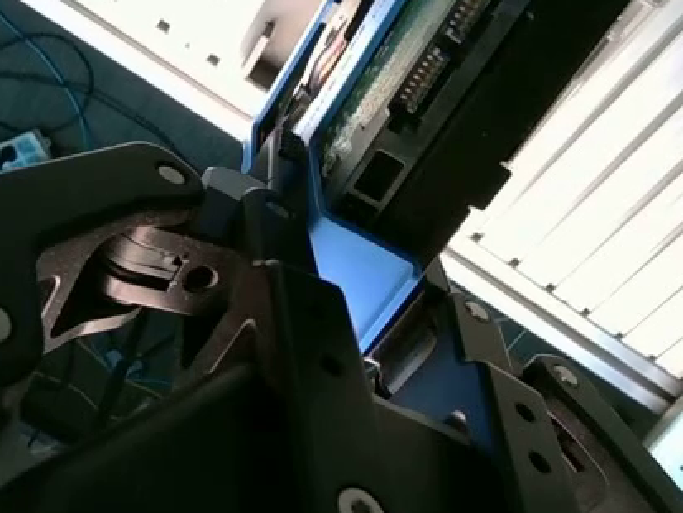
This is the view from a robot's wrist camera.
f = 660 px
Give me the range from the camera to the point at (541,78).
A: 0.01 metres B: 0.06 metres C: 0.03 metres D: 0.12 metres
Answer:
D: 0.12 metres
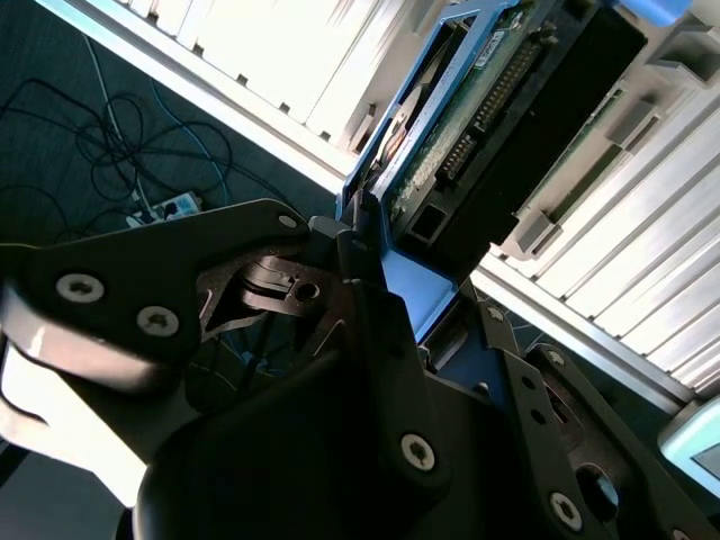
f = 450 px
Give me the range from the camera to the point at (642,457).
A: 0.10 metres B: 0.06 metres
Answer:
A: 0.10 metres
